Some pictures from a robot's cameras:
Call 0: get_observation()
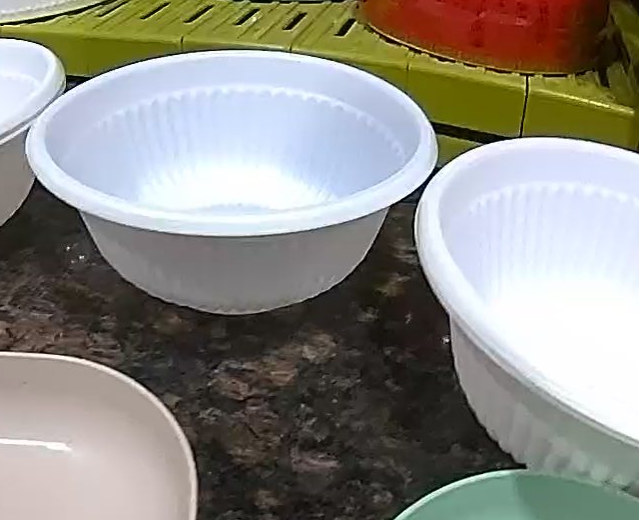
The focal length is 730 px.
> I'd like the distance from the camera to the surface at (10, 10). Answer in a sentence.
Seen from the camera, the surface at (10, 10) lies at a depth of 33.2 cm.
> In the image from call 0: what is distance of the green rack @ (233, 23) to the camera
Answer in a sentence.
Looking through the camera, the green rack @ (233, 23) is about 34.3 cm away.
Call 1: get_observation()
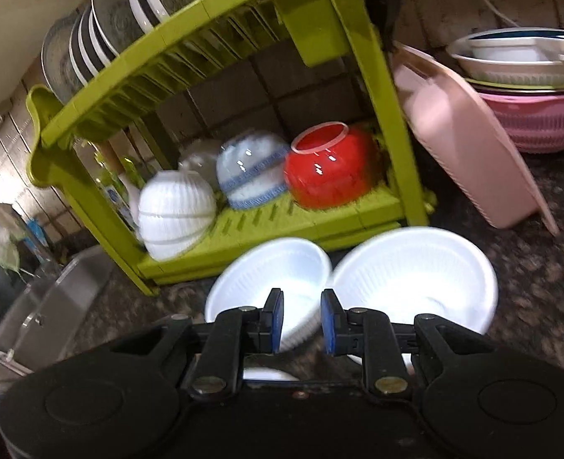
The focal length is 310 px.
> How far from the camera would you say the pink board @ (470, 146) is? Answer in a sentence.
The camera is separated from the pink board @ (470, 146) by 21.0 cm.
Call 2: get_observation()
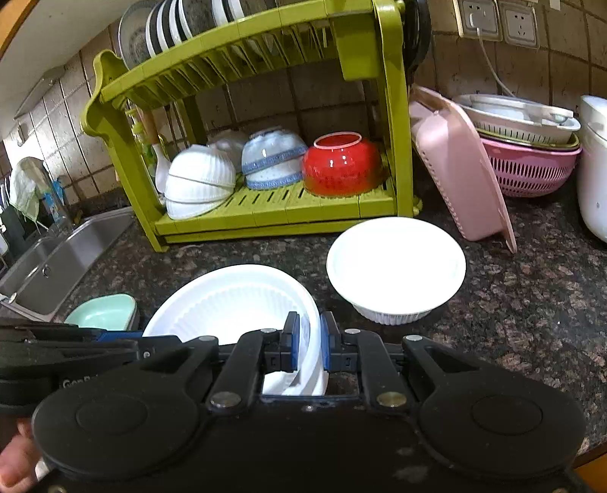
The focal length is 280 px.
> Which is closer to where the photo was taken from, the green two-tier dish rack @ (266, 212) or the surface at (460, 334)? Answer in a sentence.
Between the surface at (460, 334) and the green two-tier dish rack @ (266, 212), the nearer to the camera turns out to be the surface at (460, 334).
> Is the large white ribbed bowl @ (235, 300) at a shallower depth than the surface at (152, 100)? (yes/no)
Yes
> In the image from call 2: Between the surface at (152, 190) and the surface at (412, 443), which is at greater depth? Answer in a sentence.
Given the surface at (152, 190) and the surface at (412, 443), the farther one from the lens is the surface at (152, 190).
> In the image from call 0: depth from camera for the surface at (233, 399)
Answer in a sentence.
From the lens, the surface at (233, 399) is about 21.4 cm away.
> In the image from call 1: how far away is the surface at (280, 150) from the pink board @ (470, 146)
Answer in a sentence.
The distance separating the pink board @ (470, 146) and the surface at (280, 150) is roughly 26.0 cm.
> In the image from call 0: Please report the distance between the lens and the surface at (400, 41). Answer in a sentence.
From where the picture was taken, the surface at (400, 41) is about 31.6 cm away.
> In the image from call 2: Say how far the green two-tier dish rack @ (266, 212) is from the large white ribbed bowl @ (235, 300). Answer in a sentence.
The direct distance between the green two-tier dish rack @ (266, 212) and the large white ribbed bowl @ (235, 300) works out to 21.0 cm.
